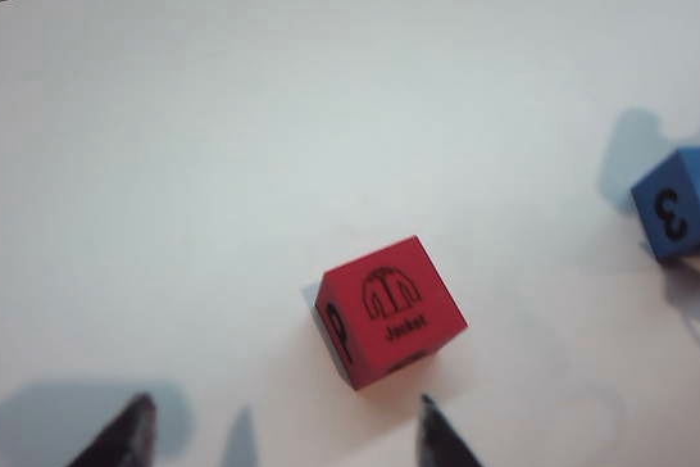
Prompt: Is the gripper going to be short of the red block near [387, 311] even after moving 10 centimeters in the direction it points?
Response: Yes

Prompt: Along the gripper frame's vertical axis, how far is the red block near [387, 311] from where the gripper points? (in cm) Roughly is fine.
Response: The up/down move of the end effector in its own frame that lines it up with the red block near [387, 311] is 10 centimeters down.

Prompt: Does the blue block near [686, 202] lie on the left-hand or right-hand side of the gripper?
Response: Going by the photo, right.

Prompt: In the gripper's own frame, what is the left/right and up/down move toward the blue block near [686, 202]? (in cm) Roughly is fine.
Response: Move the gripper 20 centimeters to the right and 9 centimeters down.

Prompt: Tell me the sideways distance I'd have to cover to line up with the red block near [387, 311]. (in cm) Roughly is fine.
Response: That's 3 centimeters to the right.

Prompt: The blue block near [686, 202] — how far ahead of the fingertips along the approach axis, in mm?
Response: 224 millimeters ahead.

